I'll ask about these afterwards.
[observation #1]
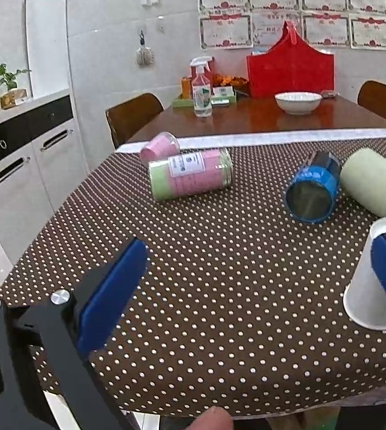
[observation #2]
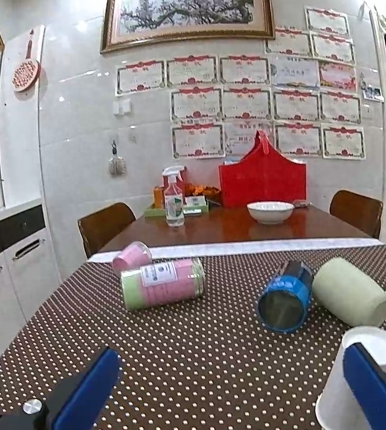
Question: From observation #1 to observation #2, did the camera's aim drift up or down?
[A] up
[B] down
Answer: [A] up

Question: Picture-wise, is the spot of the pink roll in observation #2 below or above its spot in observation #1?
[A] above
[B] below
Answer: [B] below

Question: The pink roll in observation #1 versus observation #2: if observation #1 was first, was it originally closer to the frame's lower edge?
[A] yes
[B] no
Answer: [B] no

